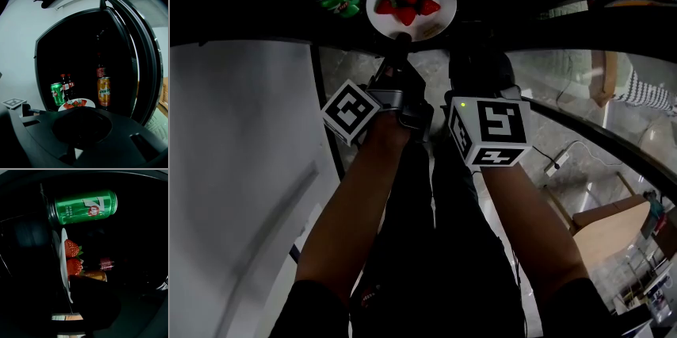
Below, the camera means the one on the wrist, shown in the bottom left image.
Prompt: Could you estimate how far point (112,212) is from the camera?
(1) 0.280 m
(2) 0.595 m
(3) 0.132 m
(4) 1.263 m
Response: (3) 0.132 m

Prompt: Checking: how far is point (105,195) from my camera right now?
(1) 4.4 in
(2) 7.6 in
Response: (1) 4.4 in

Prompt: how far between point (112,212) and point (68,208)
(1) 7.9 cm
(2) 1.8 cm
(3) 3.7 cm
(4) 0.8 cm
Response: (1) 7.9 cm

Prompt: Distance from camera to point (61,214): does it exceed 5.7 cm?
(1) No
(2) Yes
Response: (2) Yes

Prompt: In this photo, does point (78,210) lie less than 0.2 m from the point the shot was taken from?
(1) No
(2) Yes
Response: (2) Yes

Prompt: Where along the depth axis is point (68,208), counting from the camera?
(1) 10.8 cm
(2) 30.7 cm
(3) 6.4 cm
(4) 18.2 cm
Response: (1) 10.8 cm

